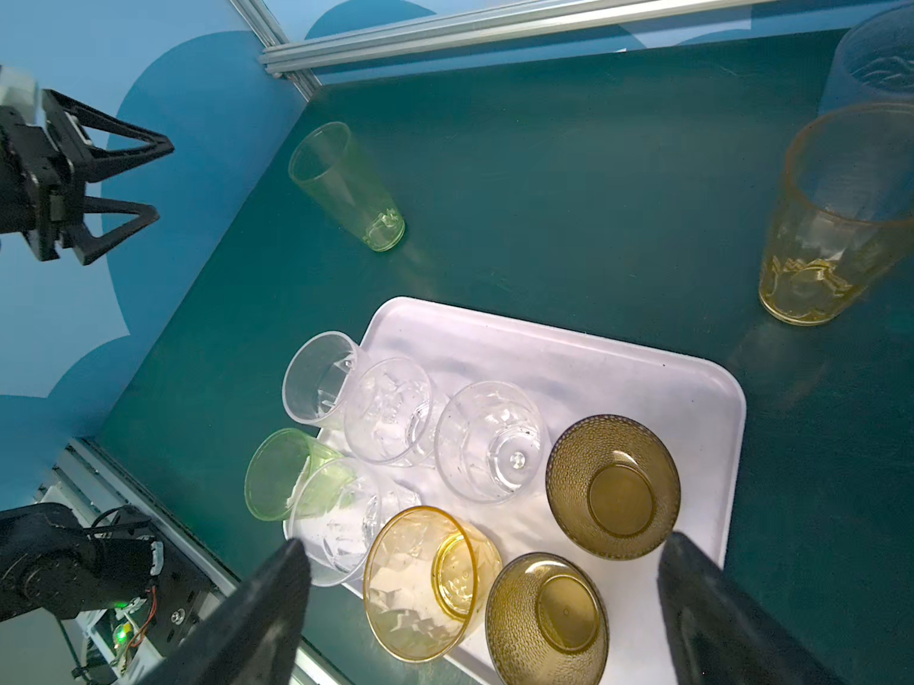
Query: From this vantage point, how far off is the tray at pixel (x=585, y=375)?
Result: Around 14.7 inches.
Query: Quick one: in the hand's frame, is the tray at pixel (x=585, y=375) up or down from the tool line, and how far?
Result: Down by 4.2 inches.
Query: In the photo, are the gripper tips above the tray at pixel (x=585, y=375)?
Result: No.
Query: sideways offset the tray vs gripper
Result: Right by 4.1 inches.
